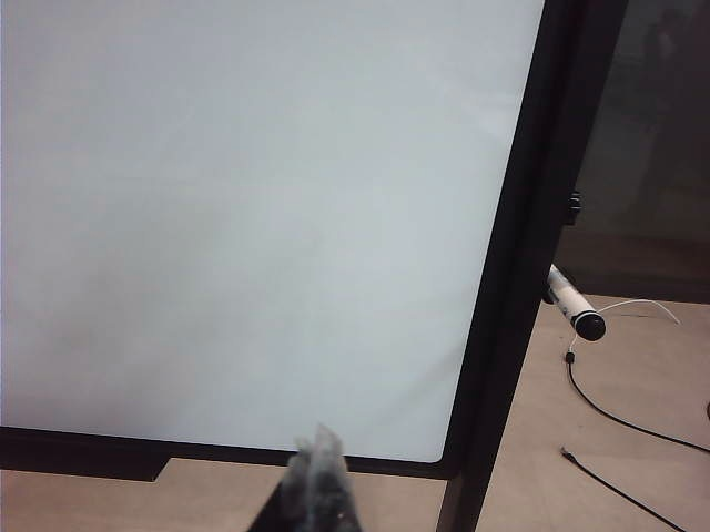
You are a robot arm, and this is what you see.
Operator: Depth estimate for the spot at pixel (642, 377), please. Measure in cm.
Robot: I'd say 168.6 cm.
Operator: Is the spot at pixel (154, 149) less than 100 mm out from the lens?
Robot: no
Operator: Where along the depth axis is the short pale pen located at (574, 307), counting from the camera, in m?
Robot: Its depth is about 0.278 m.
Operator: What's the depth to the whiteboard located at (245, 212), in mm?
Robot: It's about 306 mm away.
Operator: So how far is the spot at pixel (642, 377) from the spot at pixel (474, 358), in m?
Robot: About 1.621 m, straight-line.
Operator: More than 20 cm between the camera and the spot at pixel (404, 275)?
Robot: yes
